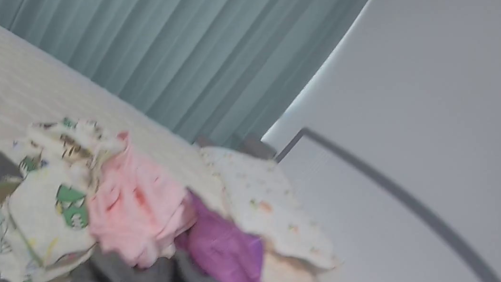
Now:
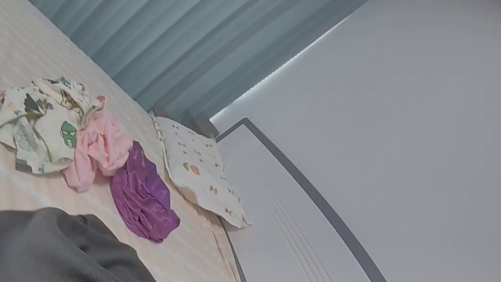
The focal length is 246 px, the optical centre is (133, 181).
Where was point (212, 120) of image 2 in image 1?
[266, 138]
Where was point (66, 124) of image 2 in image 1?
[64, 190]
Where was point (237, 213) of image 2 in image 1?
[325, 250]
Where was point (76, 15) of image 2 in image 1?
[95, 54]
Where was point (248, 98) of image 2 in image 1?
[300, 103]
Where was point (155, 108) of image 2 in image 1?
[199, 138]
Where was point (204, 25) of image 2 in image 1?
[233, 34]
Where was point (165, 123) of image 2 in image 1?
[215, 153]
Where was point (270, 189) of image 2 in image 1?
[358, 211]
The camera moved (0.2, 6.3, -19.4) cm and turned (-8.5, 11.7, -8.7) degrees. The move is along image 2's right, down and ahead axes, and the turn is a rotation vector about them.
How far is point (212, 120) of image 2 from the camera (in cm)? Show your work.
Match in image 1: (266, 138)
Lens distortion: too large to triangulate
Estimated depth ≈ 176.0 cm
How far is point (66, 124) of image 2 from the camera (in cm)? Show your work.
Match in image 1: (64, 190)
Lens distortion: small
With the camera's turn undone = (64, 190) rotated by (8.5, -11.7, 8.7) degrees = (7, 137)
Disparity in x = 7 - 66 = -59 px
Pixels from centre = 7 - 133 = -126 px
Depth = (focal length × move right - pixels from centre × move ahead) / disparity = (246 × 0.2 - (-126) × (-19.4)) / (-59) = (49.2 - 2444.4) / (-59) = -2395.2 / (-59) = 40.6 cm
